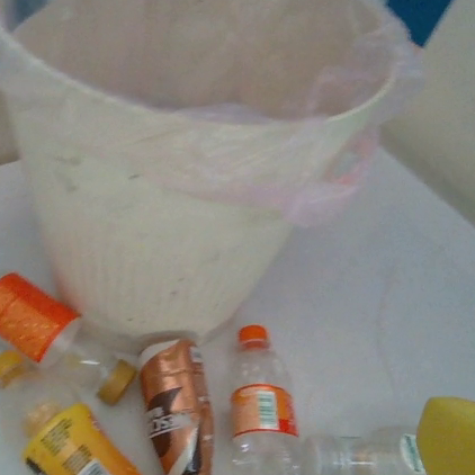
- If the yellow cap at <116, 384> slid sideways at a constant speed, which way, left or right, would get it out of the photo later?
1. right
2. left
- 1
- Pushing the yellow cap at <116, 384> from its right side in the image, would it travel toward the edge or the middle of the photo?
1. the edge
2. the middle
- 1
